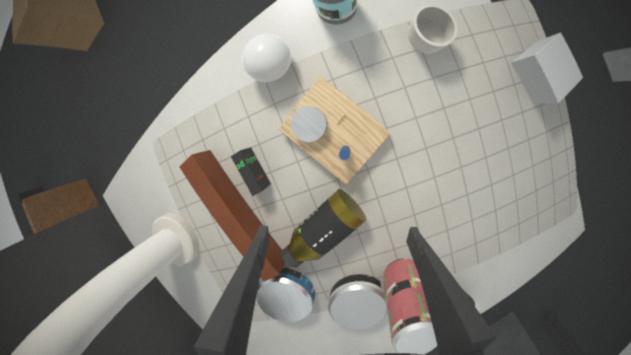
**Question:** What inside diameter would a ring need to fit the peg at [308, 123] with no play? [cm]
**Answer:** 3.9 cm

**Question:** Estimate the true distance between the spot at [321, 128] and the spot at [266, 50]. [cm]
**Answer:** 10.3 cm

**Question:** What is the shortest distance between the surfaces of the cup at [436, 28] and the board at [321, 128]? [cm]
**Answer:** 10.1 cm

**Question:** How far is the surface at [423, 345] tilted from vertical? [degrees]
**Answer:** 90°

